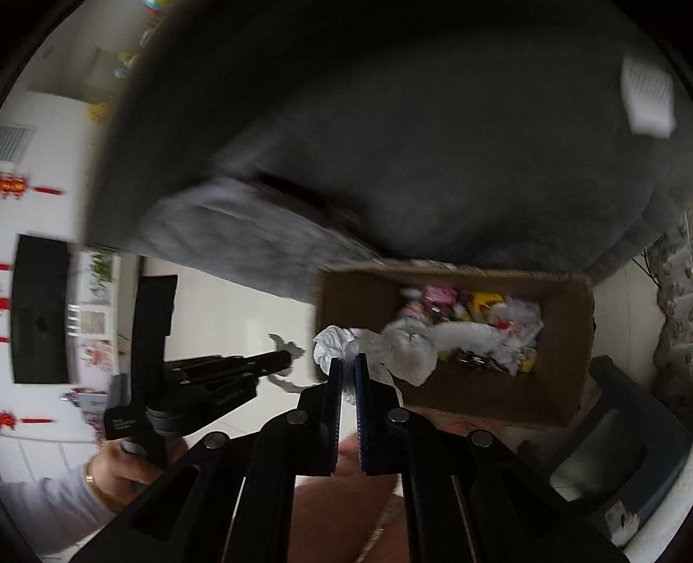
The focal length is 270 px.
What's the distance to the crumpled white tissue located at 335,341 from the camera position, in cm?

14.1

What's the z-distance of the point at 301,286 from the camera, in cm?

56.0

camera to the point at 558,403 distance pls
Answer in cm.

28.6

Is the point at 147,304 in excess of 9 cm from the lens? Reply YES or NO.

YES

